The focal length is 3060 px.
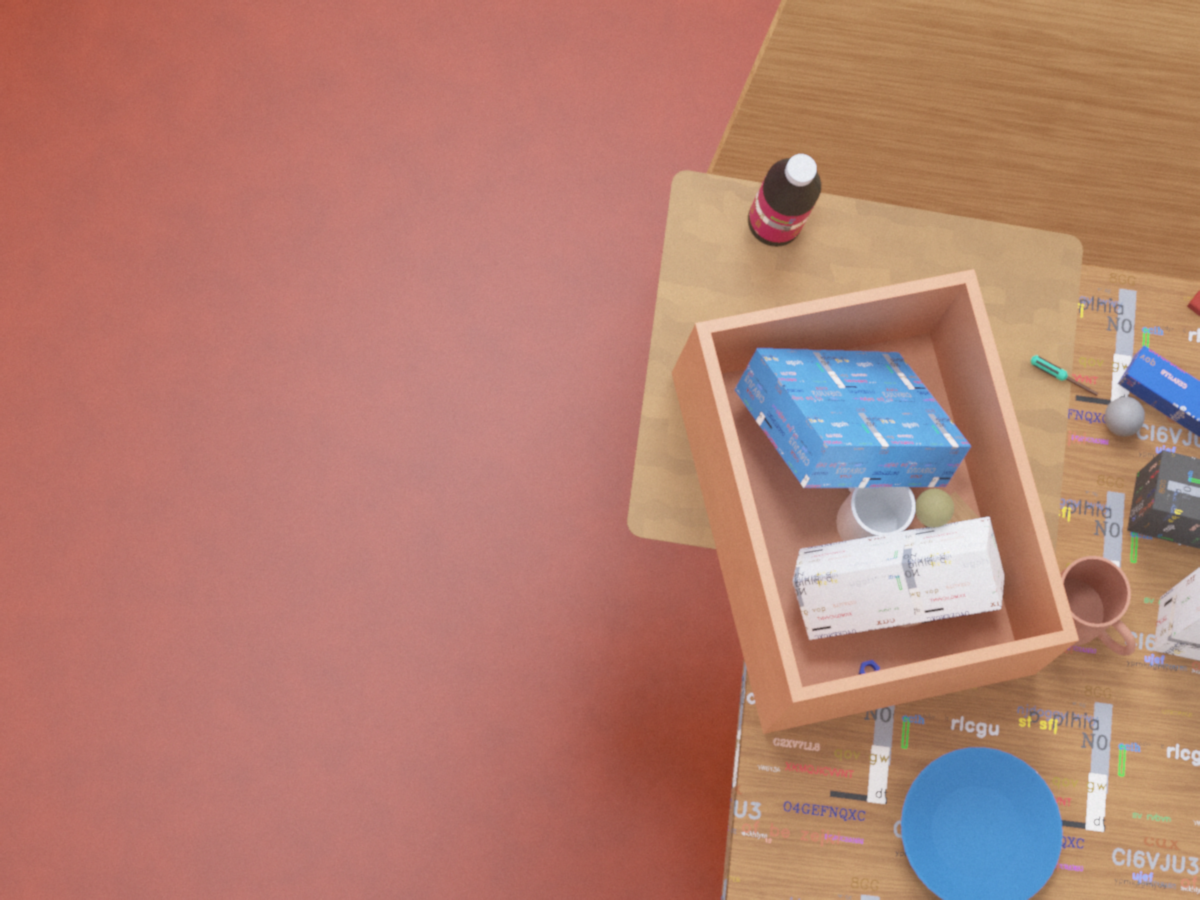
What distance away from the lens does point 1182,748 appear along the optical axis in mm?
3223

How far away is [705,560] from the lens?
4122 millimetres

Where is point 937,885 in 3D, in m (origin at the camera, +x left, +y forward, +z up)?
(-0.346, 3.130, -0.446)

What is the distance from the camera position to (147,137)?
164.92 inches

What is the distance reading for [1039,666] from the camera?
317.5 cm

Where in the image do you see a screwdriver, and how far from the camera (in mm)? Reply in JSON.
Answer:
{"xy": [1057, 372], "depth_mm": 3306}

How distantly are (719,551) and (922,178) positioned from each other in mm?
955

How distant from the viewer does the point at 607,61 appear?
4303 mm

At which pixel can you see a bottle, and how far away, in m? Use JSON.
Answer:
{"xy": [784, 201], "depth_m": 3.206}

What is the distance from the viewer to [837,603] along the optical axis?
10.203ft

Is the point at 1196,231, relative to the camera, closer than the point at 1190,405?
No

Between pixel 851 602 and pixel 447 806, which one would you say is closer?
pixel 851 602

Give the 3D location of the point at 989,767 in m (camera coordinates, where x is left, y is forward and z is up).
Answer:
(-0.405, 3.176, -0.330)

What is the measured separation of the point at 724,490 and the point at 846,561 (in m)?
0.144

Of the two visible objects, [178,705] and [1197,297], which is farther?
[178,705]

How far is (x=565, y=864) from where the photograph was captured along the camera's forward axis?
13.081 feet

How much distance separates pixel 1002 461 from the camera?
10.329 feet

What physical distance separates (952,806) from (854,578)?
274 millimetres

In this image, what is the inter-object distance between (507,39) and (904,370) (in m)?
1.257
